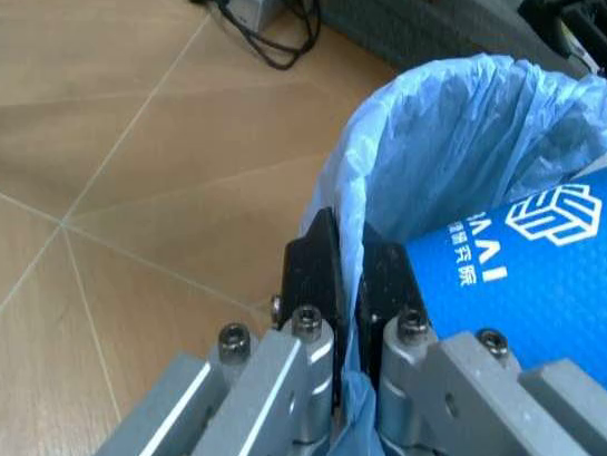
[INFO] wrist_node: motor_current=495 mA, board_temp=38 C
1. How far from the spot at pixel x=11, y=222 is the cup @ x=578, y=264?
16.7 inches
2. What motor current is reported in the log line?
The reported motor current is 495 mA.
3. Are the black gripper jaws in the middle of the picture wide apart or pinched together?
Pinched together
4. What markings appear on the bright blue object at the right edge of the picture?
A white geometric logo and white lettering
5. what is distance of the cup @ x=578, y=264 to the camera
4.4 inches
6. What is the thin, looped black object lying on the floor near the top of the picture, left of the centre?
It is a black cable.
